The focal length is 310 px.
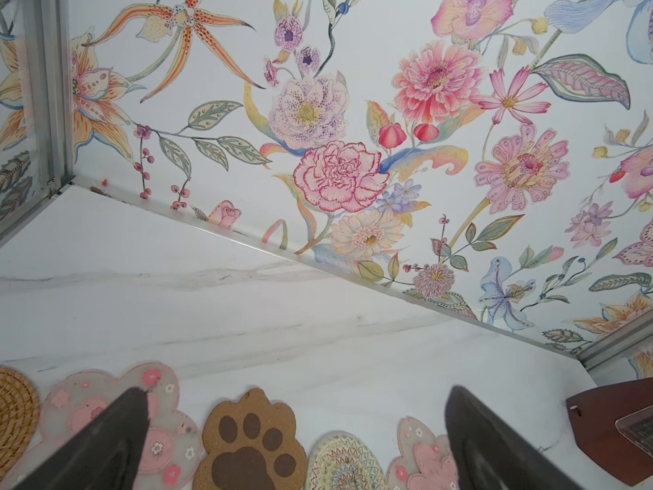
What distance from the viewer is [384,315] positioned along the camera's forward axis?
1.919 feet

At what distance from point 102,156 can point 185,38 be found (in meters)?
0.24

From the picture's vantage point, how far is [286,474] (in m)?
0.33

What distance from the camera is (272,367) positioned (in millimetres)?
405

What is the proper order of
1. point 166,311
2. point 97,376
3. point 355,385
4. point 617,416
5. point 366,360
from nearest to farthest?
point 97,376
point 166,311
point 355,385
point 366,360
point 617,416

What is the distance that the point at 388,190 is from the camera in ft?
1.82

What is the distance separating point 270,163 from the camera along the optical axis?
0.51 m

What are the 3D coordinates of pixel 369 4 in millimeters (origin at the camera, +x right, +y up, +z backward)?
(53, 290, -391)

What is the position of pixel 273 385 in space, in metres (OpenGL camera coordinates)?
(-0.069, -0.165, -0.390)

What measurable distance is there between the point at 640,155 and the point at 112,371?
0.80 meters

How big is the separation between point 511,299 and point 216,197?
2.198ft

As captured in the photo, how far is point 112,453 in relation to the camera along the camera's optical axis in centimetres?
7.5

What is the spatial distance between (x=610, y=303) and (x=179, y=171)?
3.053ft

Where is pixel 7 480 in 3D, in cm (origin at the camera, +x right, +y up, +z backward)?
(-25.4, -17.5, -22.7)

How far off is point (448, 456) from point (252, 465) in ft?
0.89

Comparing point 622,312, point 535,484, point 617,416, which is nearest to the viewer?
point 535,484

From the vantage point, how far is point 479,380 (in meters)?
0.58

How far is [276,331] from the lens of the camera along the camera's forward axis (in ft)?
1.46

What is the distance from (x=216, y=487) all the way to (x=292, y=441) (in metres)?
0.09

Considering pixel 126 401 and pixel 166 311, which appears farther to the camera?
pixel 166 311

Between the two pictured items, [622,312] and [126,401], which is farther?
[622,312]

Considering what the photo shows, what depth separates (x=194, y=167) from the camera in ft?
1.64

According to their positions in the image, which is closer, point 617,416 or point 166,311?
point 166,311
